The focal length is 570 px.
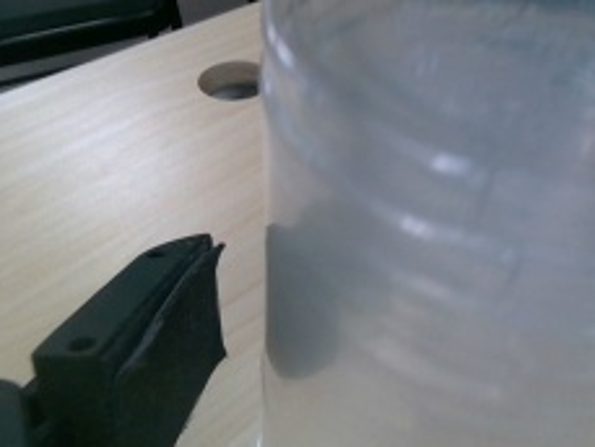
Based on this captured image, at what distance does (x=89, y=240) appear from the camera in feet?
0.950

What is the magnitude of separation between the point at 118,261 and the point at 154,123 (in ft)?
0.359

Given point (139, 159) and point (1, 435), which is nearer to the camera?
point (1, 435)

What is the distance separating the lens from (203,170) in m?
0.324

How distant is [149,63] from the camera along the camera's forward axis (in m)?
0.406

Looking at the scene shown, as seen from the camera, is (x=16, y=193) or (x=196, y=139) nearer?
(x=16, y=193)

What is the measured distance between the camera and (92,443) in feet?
0.227

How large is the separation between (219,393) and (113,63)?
0.268 metres

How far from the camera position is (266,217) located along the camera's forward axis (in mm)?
297

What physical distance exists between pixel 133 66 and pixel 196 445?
0.276m

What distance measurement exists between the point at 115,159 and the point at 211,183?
0.192 ft

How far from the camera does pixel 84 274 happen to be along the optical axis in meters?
0.275

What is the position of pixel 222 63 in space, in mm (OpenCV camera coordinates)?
(-51, -111, 404)

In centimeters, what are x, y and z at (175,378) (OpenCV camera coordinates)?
(-1.7, 2.2, 8.3)

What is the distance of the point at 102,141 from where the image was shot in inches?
13.55

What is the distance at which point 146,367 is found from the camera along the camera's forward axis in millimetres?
74

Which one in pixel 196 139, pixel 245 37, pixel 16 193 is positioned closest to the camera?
pixel 16 193

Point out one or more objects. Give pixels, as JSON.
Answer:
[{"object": "cup", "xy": [552, 240]}]
